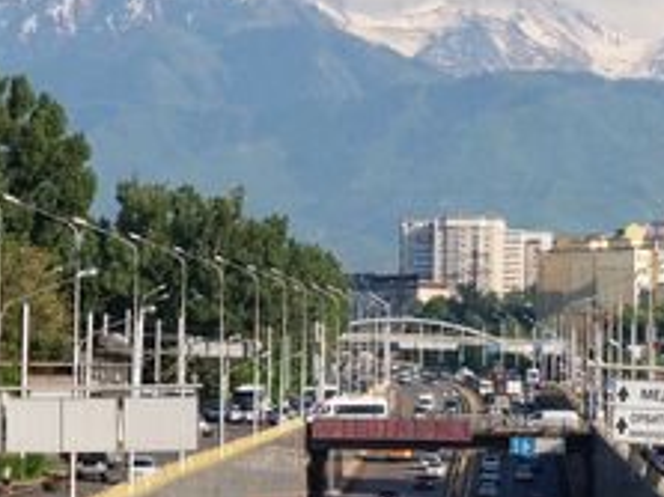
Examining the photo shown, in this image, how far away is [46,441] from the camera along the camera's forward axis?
72637mm

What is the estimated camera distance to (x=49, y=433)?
73082 millimetres

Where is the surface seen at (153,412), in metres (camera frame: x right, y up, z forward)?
(-4.75, -4.37, 76.32)

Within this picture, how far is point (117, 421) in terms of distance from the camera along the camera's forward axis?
7530cm

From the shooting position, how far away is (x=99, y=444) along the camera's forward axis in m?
74.1

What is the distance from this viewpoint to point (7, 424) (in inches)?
2866

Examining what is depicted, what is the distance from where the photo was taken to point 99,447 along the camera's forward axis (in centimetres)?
7468

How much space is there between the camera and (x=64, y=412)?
242 feet

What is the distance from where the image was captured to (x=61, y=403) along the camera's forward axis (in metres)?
73.7

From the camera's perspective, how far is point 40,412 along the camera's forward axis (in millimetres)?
73433
